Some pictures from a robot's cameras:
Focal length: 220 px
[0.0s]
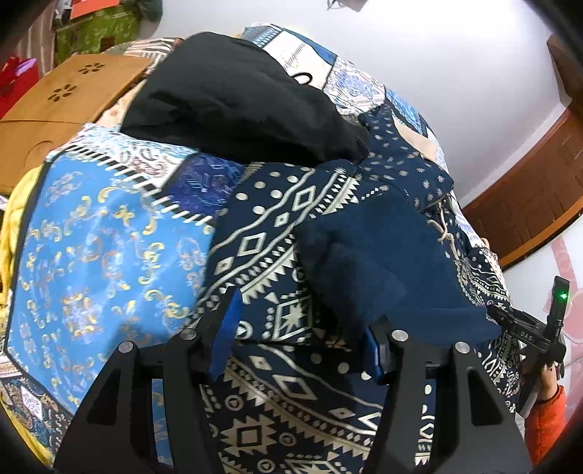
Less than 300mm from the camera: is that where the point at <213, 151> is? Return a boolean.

true

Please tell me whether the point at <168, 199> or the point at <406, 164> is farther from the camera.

the point at <406, 164>

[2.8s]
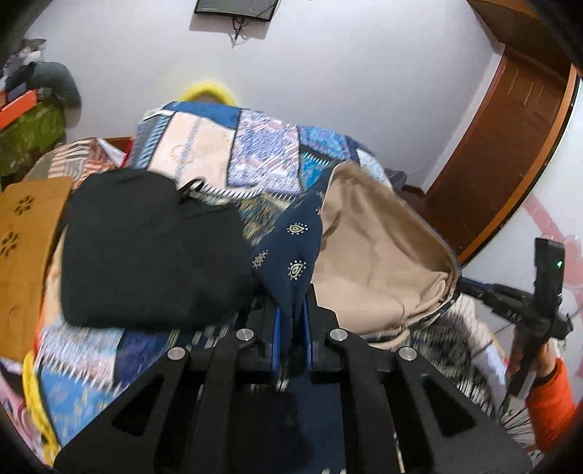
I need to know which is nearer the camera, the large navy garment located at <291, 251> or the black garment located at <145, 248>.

the large navy garment

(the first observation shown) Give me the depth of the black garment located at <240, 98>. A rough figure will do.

162mm

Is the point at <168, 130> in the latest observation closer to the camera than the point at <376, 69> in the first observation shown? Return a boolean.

true

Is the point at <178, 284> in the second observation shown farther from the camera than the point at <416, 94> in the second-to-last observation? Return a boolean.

false

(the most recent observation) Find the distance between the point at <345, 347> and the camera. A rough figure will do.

70mm

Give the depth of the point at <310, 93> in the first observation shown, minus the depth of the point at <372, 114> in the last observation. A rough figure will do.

-1168mm

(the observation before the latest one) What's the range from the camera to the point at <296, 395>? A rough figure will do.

113mm

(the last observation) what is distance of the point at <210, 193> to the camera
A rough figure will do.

403mm

